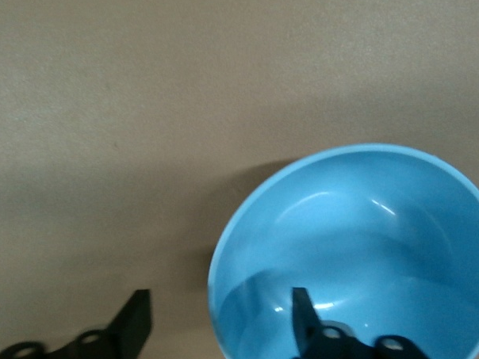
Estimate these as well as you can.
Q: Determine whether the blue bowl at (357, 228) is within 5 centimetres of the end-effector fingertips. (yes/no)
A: no
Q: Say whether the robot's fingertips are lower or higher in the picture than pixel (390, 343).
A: higher
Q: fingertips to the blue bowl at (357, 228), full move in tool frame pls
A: right 7.9 centimetres, then up 3.4 centimetres, then forward 2.0 centimetres
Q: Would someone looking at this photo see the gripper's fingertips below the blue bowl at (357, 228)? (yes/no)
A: yes
